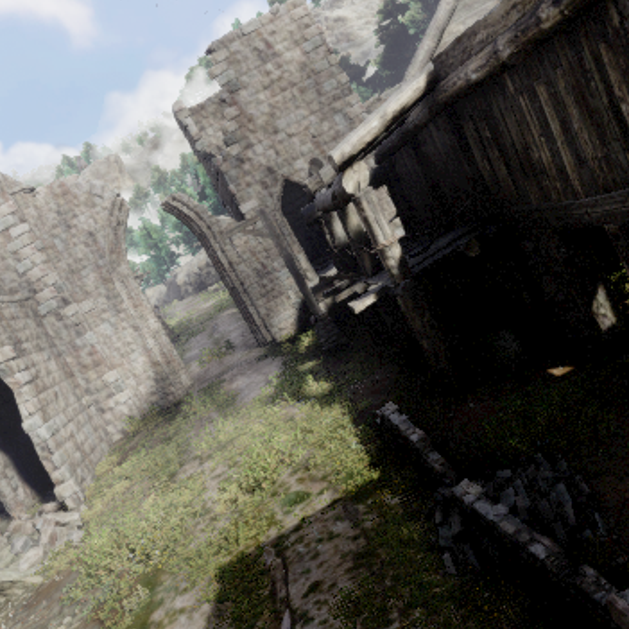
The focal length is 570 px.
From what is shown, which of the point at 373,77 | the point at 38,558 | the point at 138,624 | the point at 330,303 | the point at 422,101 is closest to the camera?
the point at 138,624

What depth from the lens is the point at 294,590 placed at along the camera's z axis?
25.5ft

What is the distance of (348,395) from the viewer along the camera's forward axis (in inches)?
522

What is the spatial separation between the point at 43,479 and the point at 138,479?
753 cm

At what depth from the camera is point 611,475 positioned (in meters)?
7.15

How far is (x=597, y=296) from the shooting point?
30.4ft

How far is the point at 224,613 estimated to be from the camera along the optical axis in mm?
8005

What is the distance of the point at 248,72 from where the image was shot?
21.5m

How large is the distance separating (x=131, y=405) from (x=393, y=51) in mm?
47762

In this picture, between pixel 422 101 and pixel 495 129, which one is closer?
pixel 495 129

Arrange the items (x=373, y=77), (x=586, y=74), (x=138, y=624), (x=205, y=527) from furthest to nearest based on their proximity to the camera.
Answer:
(x=373, y=77)
(x=205, y=527)
(x=138, y=624)
(x=586, y=74)

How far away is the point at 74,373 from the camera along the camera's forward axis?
20.4m

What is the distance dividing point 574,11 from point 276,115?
1624 centimetres

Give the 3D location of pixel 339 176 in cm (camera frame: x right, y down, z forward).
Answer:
(42, -258, 1076)

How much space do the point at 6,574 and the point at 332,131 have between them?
1777cm

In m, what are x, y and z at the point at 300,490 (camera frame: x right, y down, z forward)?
(-0.30, 3.14, 10.29)

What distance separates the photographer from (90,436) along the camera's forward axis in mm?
18734

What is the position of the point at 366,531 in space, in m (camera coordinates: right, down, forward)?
(0.70, 3.07, 8.23)

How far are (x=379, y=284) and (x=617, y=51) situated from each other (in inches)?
239

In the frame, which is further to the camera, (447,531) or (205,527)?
(205,527)

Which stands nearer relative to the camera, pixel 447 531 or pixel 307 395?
pixel 447 531

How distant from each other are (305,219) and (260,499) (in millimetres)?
8894

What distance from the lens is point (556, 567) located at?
5477 millimetres
